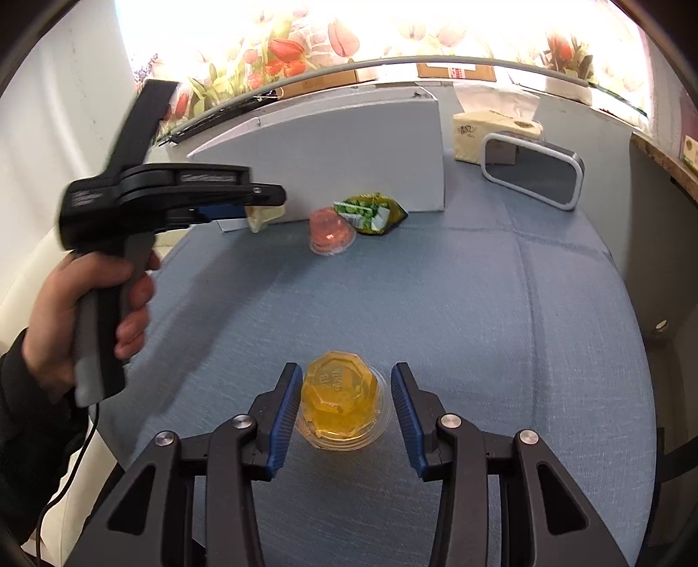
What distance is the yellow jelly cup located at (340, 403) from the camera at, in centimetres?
Roughly 11.1 centimetres.
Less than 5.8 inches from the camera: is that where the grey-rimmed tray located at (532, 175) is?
no
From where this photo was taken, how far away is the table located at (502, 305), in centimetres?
Looks like 17.0 centimetres.
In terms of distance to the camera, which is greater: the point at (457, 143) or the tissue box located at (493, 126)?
That's the point at (457, 143).
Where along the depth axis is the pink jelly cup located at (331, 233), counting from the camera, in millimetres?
Estimated at 251 millimetres.
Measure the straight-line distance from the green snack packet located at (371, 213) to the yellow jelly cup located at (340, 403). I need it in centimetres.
approx 18.7 centimetres
